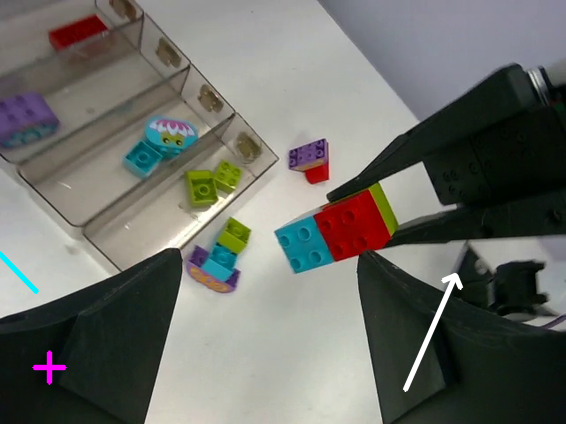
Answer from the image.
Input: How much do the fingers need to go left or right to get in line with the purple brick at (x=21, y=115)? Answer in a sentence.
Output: That's 250 mm to the left.
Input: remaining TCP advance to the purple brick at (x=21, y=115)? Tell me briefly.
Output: 209 mm forward.
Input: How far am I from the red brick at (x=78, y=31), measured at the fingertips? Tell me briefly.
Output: 418 mm from the fingertips.
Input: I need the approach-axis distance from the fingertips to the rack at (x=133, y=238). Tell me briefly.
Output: Close to 146 mm.
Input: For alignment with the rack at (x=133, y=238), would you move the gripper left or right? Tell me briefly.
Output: left
